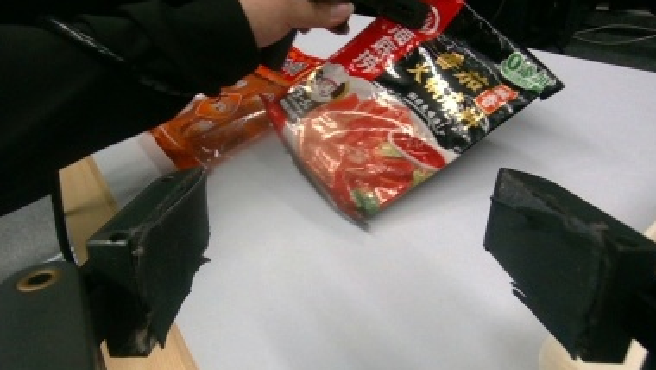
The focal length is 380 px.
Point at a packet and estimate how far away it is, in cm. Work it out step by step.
Pixel: (408, 95)
Edges: (310, 181), (496, 29)
Span in the image = √((496 - 310)² + (181 - 29)²) = 240 px
Actual span ≈ 19.9 cm
Distance from the camera = focal length × actual span / span in the image = 380 × 19.9 / 240 = 31.5 cm
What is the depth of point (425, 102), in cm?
31.3
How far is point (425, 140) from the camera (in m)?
0.306
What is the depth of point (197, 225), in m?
0.087
